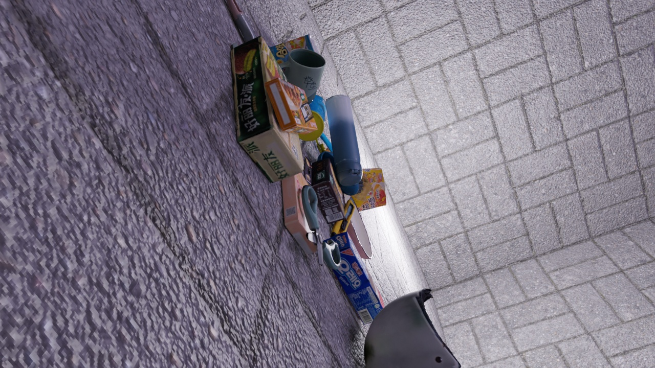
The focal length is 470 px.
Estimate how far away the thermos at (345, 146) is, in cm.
111.3
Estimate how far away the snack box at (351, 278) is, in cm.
95.0
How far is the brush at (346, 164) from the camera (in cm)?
121.9
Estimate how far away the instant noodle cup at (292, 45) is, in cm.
111.5
